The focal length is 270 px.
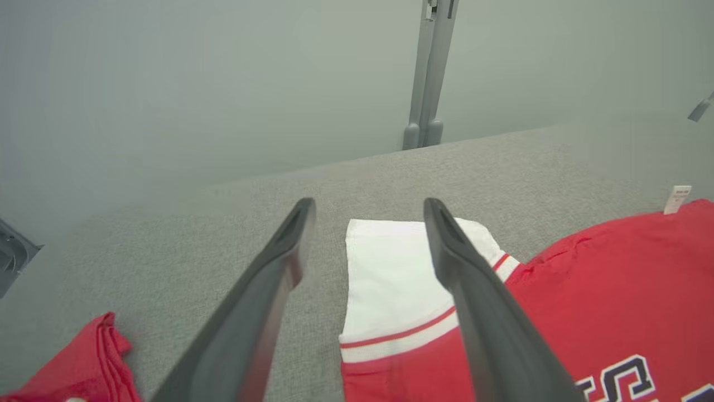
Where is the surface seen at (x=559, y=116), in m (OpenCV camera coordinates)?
(0.592, -0.223, 0.773)

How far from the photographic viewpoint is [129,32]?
416mm

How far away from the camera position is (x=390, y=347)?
198mm

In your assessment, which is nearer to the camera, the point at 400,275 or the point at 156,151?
the point at 400,275

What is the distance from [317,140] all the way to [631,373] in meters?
0.595

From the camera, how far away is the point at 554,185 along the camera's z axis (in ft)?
1.096

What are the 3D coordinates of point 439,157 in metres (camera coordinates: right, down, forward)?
(0.118, -0.051, 0.387)

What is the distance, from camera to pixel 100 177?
1.829 feet

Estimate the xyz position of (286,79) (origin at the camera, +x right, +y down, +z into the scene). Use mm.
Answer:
(-138, -222, 527)

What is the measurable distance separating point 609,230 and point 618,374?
0.149 m

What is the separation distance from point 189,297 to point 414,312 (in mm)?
193

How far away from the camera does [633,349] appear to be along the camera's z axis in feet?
0.628

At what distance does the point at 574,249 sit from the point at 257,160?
593 mm

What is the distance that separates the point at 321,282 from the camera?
0.787 feet

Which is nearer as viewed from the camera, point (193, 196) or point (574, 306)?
point (574, 306)

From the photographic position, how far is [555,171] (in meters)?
0.359

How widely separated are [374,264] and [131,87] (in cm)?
53.9

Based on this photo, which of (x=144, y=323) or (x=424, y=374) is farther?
(x=144, y=323)

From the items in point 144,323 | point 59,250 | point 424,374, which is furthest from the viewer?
point 59,250

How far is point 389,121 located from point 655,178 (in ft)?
1.545

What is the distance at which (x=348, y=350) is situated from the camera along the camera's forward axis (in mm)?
197

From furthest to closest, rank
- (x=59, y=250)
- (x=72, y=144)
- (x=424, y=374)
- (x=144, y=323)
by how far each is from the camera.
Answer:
(x=72, y=144) > (x=59, y=250) > (x=144, y=323) > (x=424, y=374)

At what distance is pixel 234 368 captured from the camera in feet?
0.176
